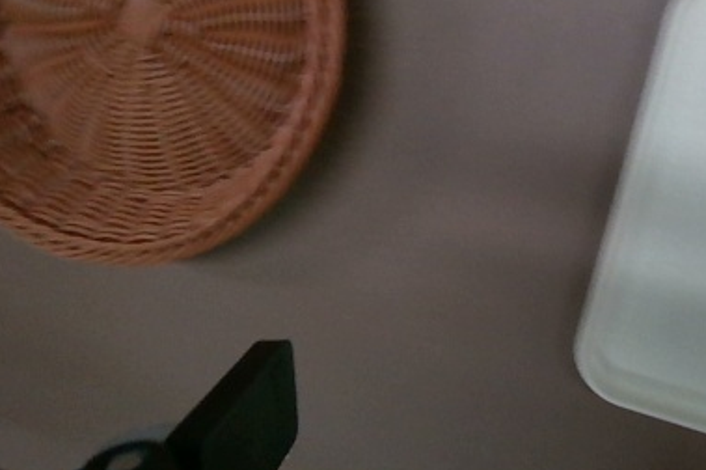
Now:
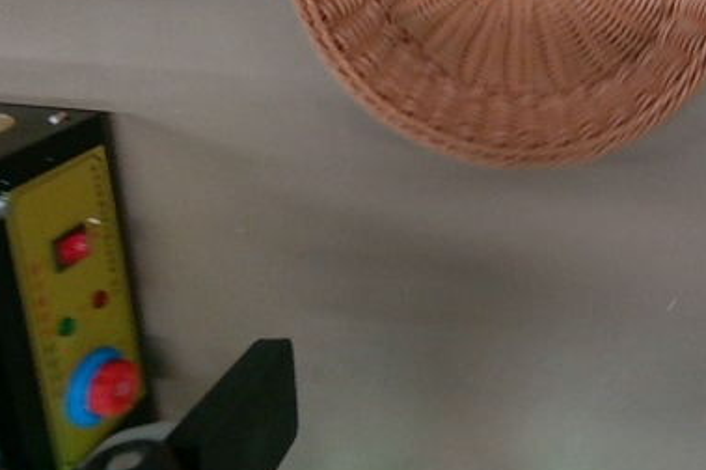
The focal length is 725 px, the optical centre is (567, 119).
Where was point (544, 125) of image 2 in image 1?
[134, 217]
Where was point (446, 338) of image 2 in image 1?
[42, 447]
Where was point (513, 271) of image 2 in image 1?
[120, 379]
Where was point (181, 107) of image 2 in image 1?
out of view
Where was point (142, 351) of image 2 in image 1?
out of view
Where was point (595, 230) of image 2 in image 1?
[207, 347]
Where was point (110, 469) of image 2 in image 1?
on the gripper
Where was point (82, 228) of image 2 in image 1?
out of view
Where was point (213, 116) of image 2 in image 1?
out of view
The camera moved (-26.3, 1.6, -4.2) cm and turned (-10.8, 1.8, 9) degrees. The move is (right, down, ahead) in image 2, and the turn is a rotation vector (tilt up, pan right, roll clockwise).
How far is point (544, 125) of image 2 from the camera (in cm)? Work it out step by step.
Match in image 1: (134, 217)
Lens distortion: small
Corrected for the turn = (134, 217) rotated by (10.8, -1.8, -9) degrees = (120, 149)
Shift in x = 120 - 544 = -424 px
Pixels from centre = 120 - 567 = -447 px
Depth = (focal length * move right - pixels from centre * move ahead) / shift = (725 * (-26.3) - (-447) * (-4.2)) / (-424) = (-19067.5 - 1877.4) / (-424) = -20944.9 / (-424) = 49.4 cm
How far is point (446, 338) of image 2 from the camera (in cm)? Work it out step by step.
Match in image 1: (42, 447)
Lens distortion: small
Corrected for the turn = (42, 447) rotated by (10.8, -1.8, -9) degrees = (92, 373)
Shift in x = 92 - 446 = -354 px
Pixels from centre = 92 - 567 = -475 px
Depth = (focal length * move right - pixels from centre * move ahead) / shift = (725 * (-26.3) - (-475) * (-4.2)) / (-354) = (-19067.5 - 1995) / (-354) = -21062.5 / (-354) = 59.5 cm
